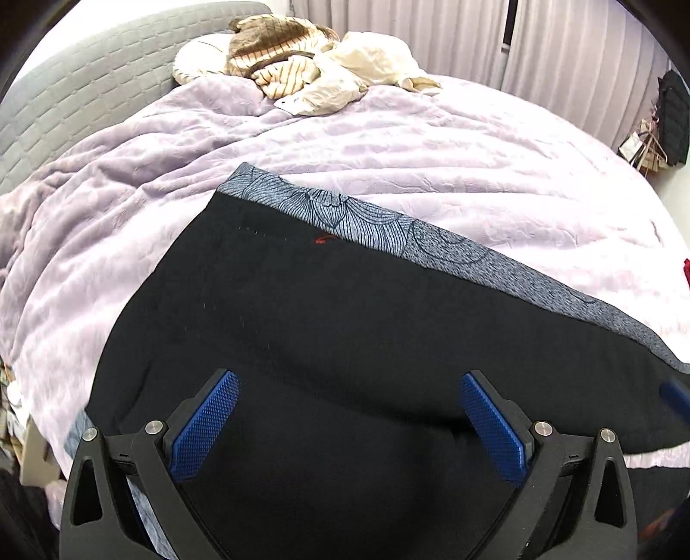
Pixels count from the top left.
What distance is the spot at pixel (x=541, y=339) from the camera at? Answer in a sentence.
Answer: Seen from the camera, the spot at pixel (x=541, y=339) lies at a depth of 15.3 centimeters.
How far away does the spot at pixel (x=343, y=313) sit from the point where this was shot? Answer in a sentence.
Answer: Measured from the camera, the spot at pixel (x=343, y=313) is 16.9 centimeters away.
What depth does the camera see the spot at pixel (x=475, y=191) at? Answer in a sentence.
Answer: The range from the camera to the spot at pixel (x=475, y=191) is 24.6 centimeters.
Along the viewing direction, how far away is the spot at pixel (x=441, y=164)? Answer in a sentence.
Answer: The camera is separated from the spot at pixel (x=441, y=164) by 27.7 centimeters.
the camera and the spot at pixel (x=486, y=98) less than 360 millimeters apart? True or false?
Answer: False
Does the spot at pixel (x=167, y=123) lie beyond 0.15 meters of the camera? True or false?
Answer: True
